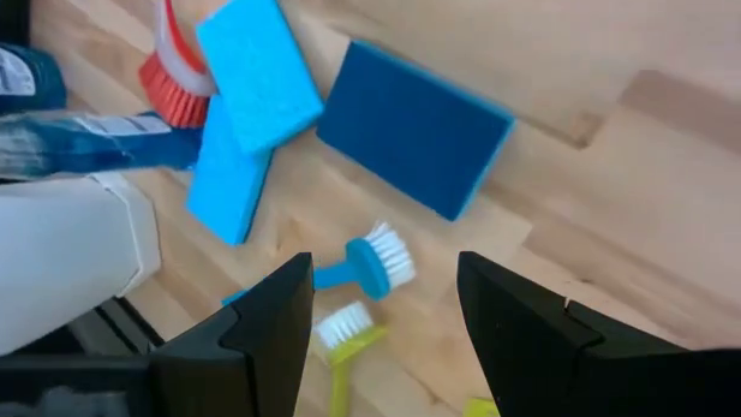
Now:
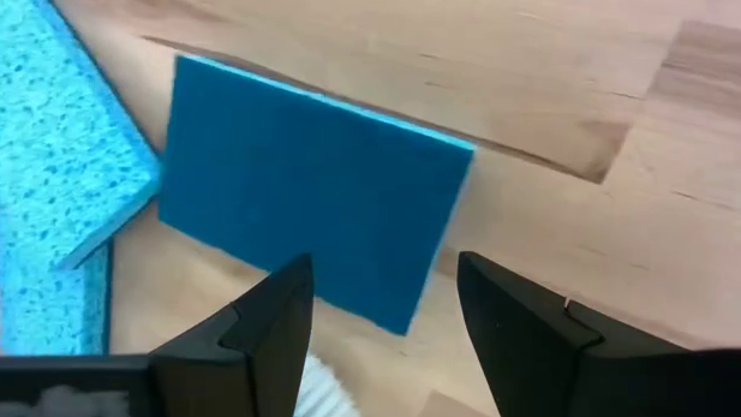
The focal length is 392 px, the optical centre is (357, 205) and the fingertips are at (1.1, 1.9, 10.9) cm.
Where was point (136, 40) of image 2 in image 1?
[324, 27]
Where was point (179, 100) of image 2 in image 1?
[345, 68]
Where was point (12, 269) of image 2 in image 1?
[211, 156]
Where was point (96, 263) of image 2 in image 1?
[262, 161]
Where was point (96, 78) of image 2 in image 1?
[293, 47]
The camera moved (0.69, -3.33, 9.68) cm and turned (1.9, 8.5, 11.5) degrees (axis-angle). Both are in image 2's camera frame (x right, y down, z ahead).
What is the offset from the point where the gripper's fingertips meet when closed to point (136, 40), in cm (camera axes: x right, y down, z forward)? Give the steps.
In image 1: (324, 27)
Lens distortion: small
With the camera's turn undone = (324, 27) rotated by (-1.9, -8.5, -11.5) degrees = (231, 53)
Disparity in x = 231 − 136 = 95 px
Pixels from centre = 231 − 357 = -126 px
Depth = (focal length × move right − pixels from centre × move ahead) / disparity = (392 × 0.69 − (-126) × 9.68) / 95 = (270.48 − (-1219.68)) / 95 = 1490.16 / 95 = 15.7 cm
Right of the camera ≈ -9.0 cm
Down from the camera ≈ -6.7 cm
From the fingertips = (right, down, depth) − fingertips = (-9.0, -6.7, 15.7) − (1.1, 1.9, 10.9) = (-10.1, -8.6, 4.8) cm
Between the fingers? no
